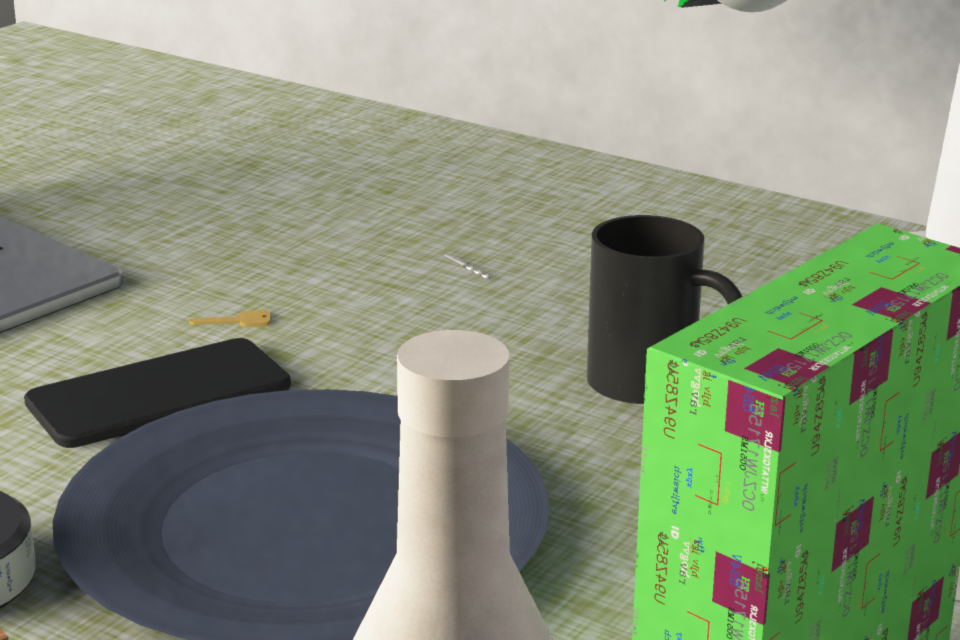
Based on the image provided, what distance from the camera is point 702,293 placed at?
1.242 metres

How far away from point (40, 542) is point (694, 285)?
0.404 meters

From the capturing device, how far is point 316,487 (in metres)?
0.996

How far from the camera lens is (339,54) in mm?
1617

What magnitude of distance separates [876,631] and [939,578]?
54mm

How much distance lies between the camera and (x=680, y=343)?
671 mm

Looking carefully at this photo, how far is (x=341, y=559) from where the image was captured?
931mm

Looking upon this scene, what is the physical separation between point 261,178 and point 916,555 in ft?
2.592

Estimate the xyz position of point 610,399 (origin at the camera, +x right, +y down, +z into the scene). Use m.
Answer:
(0.080, 0.049, 1.101)

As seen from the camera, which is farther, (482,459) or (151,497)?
(151,497)

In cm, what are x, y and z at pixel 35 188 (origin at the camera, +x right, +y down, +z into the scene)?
(-34.9, -10.3, 141.4)

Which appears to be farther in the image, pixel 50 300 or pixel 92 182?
pixel 92 182

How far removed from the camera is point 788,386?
2.100 ft

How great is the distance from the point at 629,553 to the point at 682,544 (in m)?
0.260

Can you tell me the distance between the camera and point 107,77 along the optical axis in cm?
166.9

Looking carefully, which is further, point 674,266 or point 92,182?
point 92,182

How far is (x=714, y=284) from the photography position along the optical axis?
106.3cm
